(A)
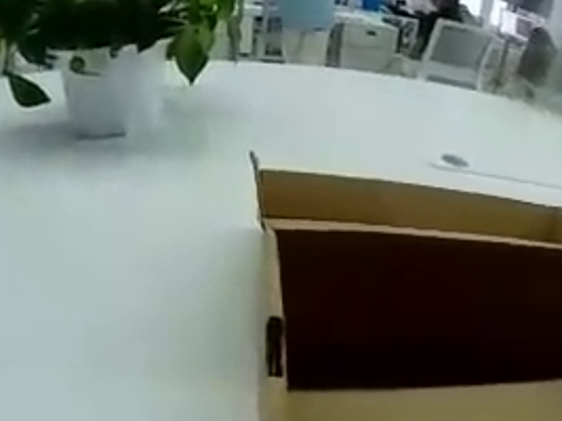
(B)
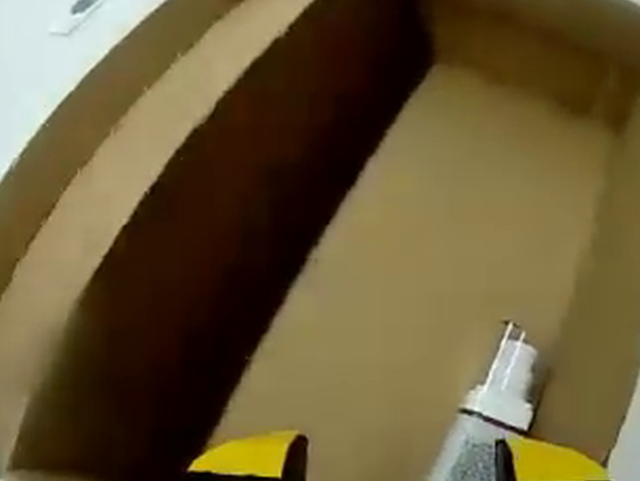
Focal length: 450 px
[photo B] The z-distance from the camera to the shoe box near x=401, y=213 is twenty-two centimetres.
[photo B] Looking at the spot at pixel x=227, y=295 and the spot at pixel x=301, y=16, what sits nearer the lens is the spot at pixel x=301, y=16.
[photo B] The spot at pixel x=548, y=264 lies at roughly nineteen centimetres from the camera.
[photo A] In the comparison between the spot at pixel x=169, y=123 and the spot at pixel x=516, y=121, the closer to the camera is the spot at pixel x=169, y=123.
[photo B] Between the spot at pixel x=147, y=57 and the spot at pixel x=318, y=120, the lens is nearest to the spot at pixel x=318, y=120.
